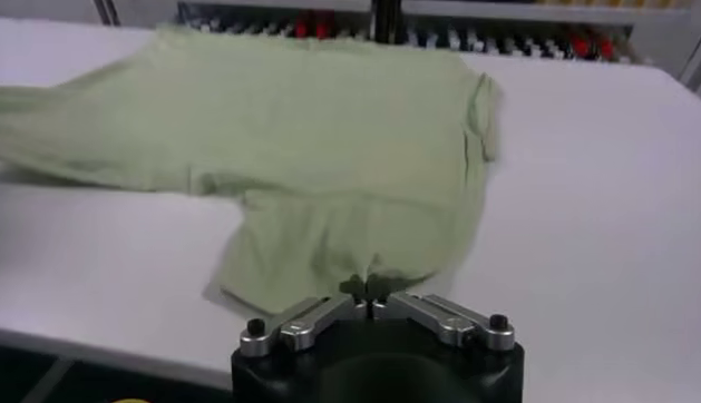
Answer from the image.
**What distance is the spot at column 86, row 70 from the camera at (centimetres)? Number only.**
54.7

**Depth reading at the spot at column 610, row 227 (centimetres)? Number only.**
31.1

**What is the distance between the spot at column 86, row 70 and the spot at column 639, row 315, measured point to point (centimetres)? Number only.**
71.1

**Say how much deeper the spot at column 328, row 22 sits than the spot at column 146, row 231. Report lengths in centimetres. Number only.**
112.1

